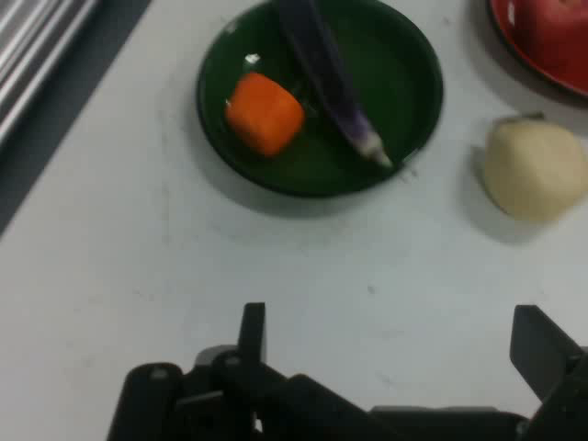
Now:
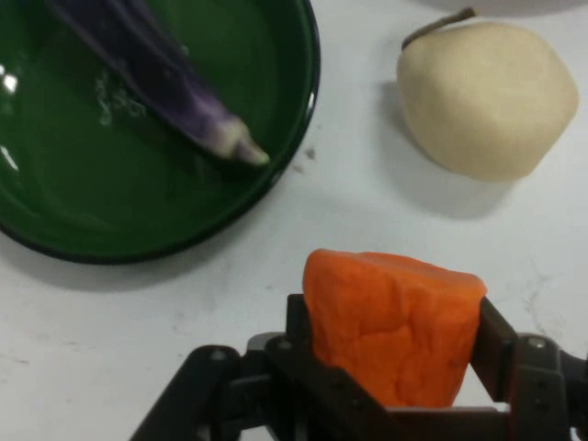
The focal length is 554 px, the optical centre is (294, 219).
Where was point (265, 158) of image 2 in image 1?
[390, 163]
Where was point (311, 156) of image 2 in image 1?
[415, 175]
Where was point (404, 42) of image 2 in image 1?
[496, 123]
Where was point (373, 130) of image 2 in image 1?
[459, 172]
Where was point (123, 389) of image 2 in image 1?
[254, 272]
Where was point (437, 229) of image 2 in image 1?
[483, 242]
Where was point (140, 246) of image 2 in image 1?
[297, 188]
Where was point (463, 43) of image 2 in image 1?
[534, 131]
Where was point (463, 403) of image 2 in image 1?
[467, 351]
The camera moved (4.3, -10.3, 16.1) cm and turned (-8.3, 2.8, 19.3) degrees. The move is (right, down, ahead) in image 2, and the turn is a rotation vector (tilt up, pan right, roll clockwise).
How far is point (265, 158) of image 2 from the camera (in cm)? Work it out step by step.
In image 1: (390, 163)
Lens distortion: small
With the camera's turn undone = (390, 163) rotated by (8.3, -2.8, -19.3) degrees = (327, 57)
Disparity in y = 57 - 158 = -101 px
Pixels from centre = 57 - 219 = -162 px
Depth = (focal length * move down - pixels from centre * move ahead) / disparity = (554 * (-10.3) - (-162) * 16.1) / (-101) = (-5706.2 - (-2608.2)) / (-101) = -3098 / (-101) = 30.7 cm
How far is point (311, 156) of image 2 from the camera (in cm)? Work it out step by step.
In image 1: (415, 175)
Lens distortion: small
With the camera's turn undone = (415, 175) rotated by (8.3, -2.8, -19.3) degrees = (355, 61)
Disparity in y = 61 - 156 = -95 px
Pixels from centre = 61 - 219 = -158 px
Depth = (focal length * move down - pixels from centre * move ahead) / disparity = (554 * (-10.3) - (-158) * 16.1) / (-95) = (-5706.2 - (-2543.8)) / (-95) = -3162.4 / (-95) = 33.3 cm
